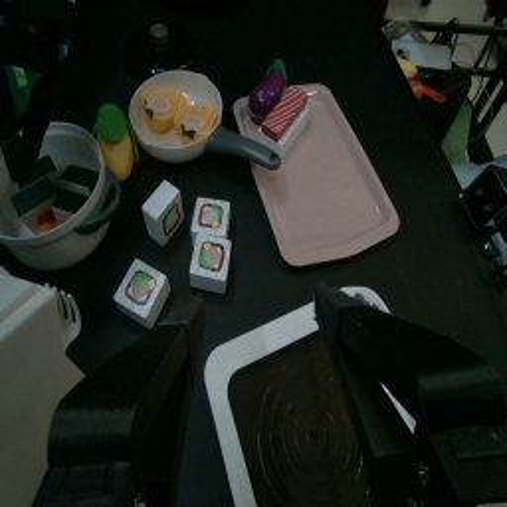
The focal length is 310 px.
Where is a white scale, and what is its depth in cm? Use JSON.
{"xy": [300, 406], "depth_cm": 30.4}
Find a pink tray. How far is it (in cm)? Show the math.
Location: (335, 189)
Opposite edges: (257, 190), (364, 153)
Apparent span = sqrt((364 - 257)^2 + (190 - 153)^2) = 113 px
Actual span: about 16.1 cm
Distance = focal length * actual span / apparent span = 310 * 16.1 / 113 = 44.2 cm
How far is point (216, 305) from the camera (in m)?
0.34
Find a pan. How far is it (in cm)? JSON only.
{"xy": [179, 109], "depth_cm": 43.3}
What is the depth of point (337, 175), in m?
0.43
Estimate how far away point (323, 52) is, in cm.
55.0
